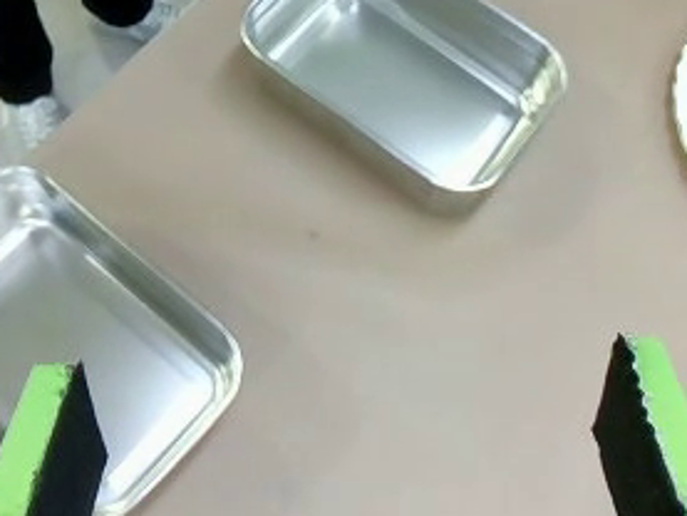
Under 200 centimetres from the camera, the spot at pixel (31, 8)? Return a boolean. True
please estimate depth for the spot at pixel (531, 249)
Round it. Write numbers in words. Fifty-five centimetres
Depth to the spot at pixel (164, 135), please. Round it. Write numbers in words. Fifty-six centimetres
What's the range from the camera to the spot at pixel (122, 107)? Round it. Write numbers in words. Fifty-six centimetres
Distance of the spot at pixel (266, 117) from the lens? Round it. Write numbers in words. Fifty-seven centimetres
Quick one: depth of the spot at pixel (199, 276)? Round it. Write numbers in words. Fifty-three centimetres
